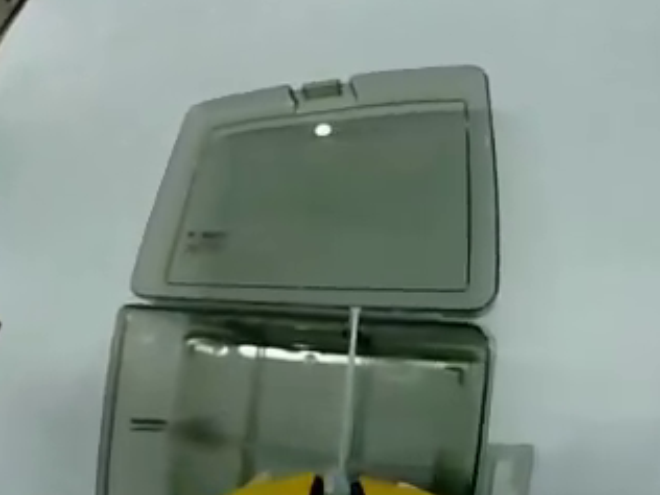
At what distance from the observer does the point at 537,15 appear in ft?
0.717

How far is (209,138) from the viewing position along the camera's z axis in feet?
0.759

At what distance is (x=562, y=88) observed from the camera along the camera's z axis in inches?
7.80

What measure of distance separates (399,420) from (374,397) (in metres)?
0.015

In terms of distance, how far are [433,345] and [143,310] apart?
13.0cm

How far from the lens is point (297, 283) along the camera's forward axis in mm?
182

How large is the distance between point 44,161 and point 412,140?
338mm

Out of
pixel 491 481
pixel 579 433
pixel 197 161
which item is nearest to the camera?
pixel 491 481

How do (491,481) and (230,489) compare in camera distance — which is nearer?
(491,481)

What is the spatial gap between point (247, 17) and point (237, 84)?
0.073 metres

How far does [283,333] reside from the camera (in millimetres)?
194

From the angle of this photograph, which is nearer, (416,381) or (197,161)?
(416,381)

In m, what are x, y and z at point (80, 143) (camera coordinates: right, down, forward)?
(-0.212, -0.093, 0.328)

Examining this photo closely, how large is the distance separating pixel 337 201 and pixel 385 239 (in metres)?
0.030

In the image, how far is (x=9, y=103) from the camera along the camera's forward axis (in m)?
0.445

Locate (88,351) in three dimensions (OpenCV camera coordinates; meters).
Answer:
(-0.154, 0.064, 0.247)

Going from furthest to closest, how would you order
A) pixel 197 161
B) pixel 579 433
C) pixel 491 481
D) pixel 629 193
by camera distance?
pixel 197 161
pixel 629 193
pixel 579 433
pixel 491 481

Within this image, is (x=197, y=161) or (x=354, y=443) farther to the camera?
(x=197, y=161)

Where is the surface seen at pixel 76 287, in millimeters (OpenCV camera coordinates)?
(-176, 25, 270)

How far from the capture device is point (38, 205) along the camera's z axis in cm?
32.4

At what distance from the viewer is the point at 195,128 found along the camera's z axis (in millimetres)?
233

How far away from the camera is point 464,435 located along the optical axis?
0.528ft

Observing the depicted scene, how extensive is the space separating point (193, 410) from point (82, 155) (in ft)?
0.780
